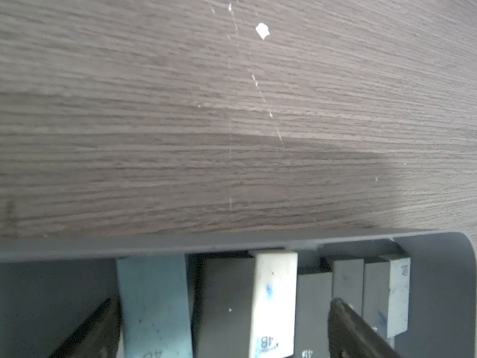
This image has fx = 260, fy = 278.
**hmm, the light blue eraser at (153, 277)... left of my hand or right? Tell me briefly.**
Easy: left.

**To aim at the dark grey eraser at (222, 314), where should the TCP go, across and up or down? Reply in plain English.**
Needs 0.4 centimetres to the left and 1.4 centimetres down to point at the dark grey eraser at (222, 314).

**How far forward of the tool tip is the light blue eraser at (153, 277), along the tool axis? Answer in a sentence.**
That'd be 0.7 centimetres.

**Distance of the dark grey eraser at (222, 314) from the lens? Answer in a sentence.**
The depth is 10.9 centimetres.

